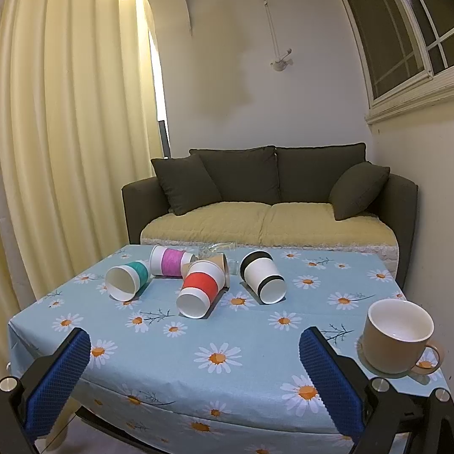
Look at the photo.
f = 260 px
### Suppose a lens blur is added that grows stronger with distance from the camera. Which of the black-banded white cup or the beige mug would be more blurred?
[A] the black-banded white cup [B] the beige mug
[A]

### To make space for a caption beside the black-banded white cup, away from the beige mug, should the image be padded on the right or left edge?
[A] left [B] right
[A]

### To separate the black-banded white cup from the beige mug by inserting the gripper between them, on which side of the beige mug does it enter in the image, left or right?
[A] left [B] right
[A]

